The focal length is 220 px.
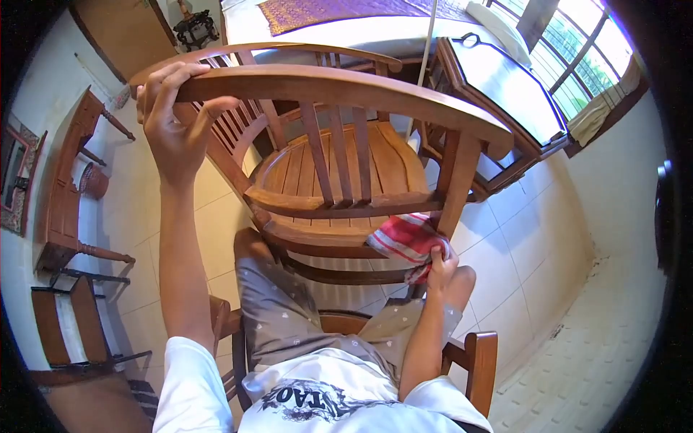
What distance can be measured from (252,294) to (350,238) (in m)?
0.252

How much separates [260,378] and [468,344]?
42.5cm

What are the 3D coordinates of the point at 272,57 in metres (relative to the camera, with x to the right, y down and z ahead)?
(-0.185, -0.502, 0.539)

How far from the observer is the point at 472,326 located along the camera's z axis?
819mm

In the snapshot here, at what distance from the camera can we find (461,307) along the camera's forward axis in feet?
1.410

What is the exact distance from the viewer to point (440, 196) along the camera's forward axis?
1.048ft

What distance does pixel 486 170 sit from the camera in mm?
662

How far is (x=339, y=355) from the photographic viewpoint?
14.93 inches

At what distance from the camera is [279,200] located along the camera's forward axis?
375 mm

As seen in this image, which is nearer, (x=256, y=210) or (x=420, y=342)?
(x=420, y=342)

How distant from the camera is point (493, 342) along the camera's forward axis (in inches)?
11.47

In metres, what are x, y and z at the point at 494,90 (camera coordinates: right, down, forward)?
(0.761, -0.595, 0.693)

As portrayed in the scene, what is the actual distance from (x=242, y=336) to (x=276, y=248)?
10.09 inches

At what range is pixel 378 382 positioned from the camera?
0.350m

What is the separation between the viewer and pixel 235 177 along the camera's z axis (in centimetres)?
38.6

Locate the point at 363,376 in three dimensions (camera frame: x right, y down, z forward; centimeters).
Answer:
(6.4, 31.5, 35.7)

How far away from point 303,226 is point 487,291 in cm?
99.7

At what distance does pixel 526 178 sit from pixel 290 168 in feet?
4.418

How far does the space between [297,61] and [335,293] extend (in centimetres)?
90.8
